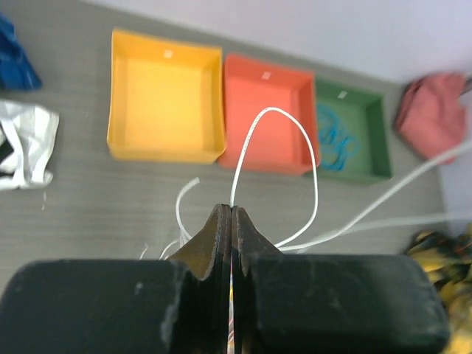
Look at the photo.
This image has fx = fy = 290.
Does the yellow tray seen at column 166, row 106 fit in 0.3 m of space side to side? Yes
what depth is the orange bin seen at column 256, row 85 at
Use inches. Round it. 24
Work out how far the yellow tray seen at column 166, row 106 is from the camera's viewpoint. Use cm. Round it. 52
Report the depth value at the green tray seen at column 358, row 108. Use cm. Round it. 68
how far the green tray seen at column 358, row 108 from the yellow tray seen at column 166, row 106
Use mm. 444
